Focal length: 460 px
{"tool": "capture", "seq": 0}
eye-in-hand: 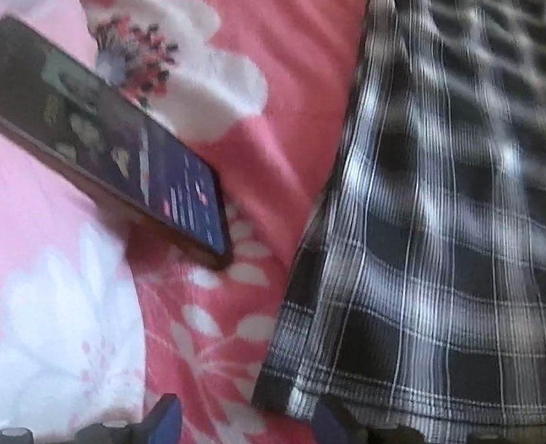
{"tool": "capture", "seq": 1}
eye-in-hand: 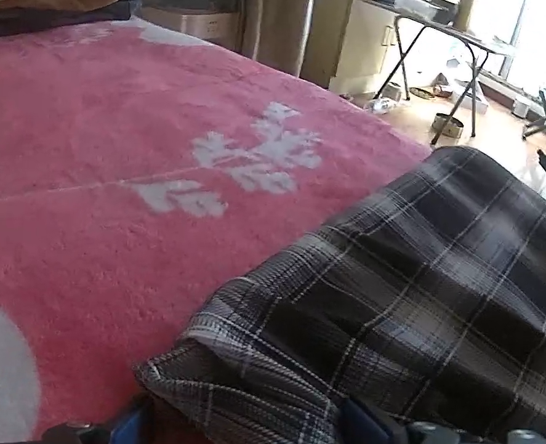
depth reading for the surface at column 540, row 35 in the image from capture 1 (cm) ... 233.2
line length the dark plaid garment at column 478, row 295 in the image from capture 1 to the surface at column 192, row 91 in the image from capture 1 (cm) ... 27.0
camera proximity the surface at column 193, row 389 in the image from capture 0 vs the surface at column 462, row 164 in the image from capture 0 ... surface at column 193, row 389 in the image from capture 0
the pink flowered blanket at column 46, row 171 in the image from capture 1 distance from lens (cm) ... 24.4
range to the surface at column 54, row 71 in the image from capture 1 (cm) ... 37.8
